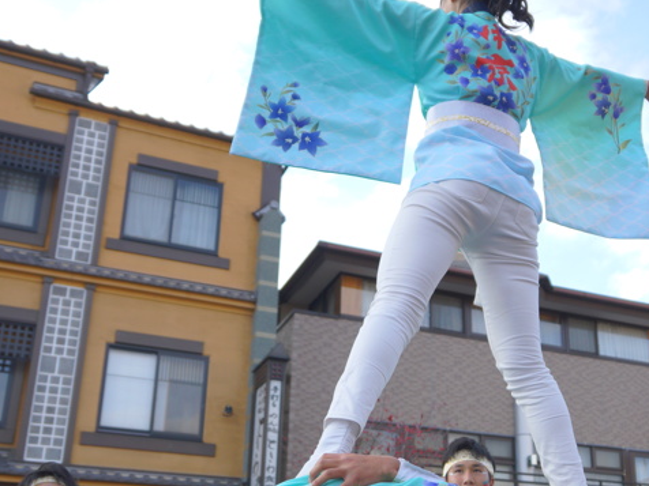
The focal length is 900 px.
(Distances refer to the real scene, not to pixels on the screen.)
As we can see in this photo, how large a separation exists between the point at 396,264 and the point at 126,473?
11.4 m

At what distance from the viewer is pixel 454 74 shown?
3.21 meters

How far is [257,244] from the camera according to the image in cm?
1557

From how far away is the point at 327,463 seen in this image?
2063mm

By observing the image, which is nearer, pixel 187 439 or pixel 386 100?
pixel 386 100

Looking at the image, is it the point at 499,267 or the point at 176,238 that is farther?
the point at 176,238

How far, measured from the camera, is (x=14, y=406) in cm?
1356

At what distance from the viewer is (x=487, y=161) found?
9.73ft

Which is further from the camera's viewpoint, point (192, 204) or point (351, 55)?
point (192, 204)

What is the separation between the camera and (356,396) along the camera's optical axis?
245 cm

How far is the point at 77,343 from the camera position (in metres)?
13.9

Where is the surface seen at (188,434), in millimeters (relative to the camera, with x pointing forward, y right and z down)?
(14009, -2023, 2926)

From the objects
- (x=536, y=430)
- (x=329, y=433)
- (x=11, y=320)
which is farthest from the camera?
(x=11, y=320)

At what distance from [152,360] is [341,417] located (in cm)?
1232

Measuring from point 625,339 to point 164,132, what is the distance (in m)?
10.3

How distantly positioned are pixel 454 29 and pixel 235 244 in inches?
488

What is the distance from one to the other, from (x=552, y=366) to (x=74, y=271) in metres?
8.75

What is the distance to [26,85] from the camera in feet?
49.8

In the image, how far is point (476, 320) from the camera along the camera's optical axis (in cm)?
1731

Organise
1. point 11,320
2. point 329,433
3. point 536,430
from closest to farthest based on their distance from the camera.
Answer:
point 329,433
point 536,430
point 11,320

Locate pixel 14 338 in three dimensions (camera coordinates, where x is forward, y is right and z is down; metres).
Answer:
(13.73, -4.37, 1.40)

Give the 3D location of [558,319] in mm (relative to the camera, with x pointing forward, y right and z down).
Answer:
(18330, 4868, 1581)

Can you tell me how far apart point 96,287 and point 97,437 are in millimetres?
2313
